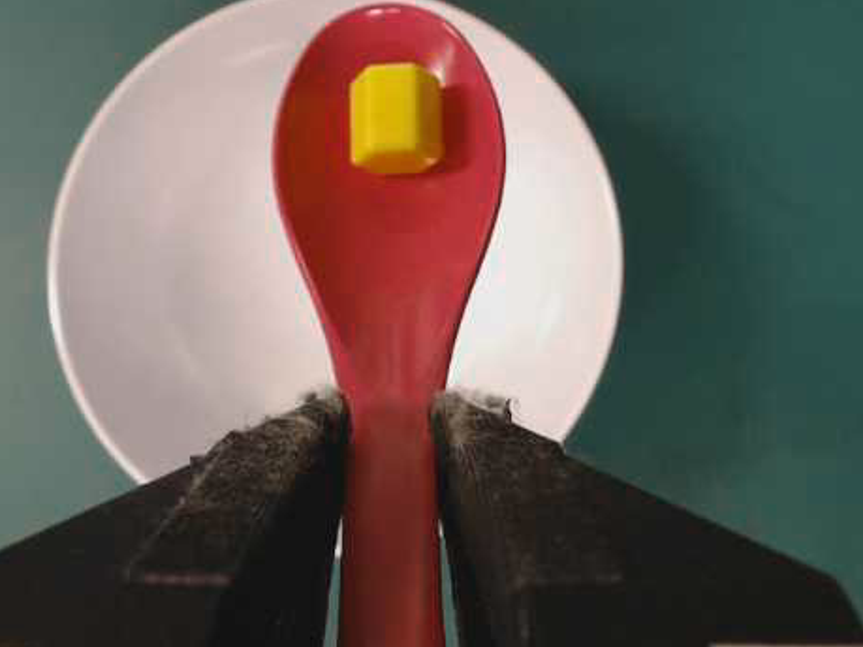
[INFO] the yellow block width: 12 millimeters
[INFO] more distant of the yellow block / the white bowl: the white bowl
